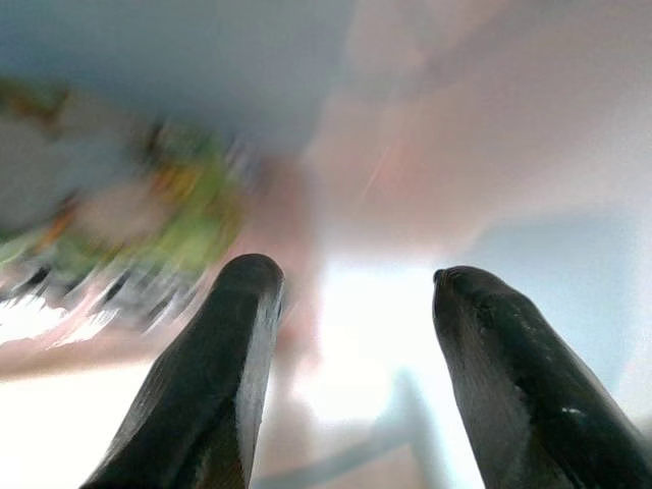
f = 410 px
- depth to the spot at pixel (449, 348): 92 mm
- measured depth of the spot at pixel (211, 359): 62 mm
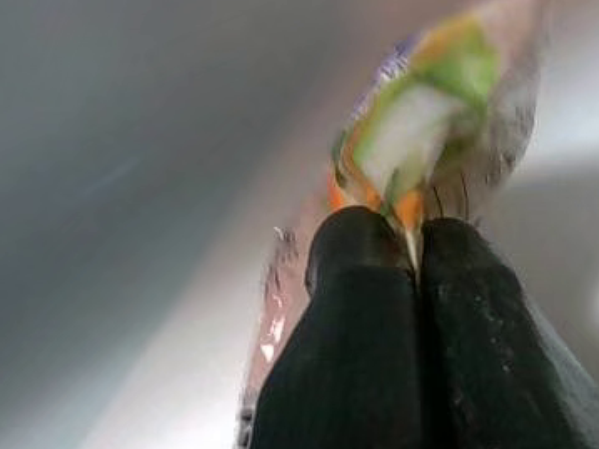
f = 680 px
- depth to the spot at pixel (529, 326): 65 mm
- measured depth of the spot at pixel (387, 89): 98 mm
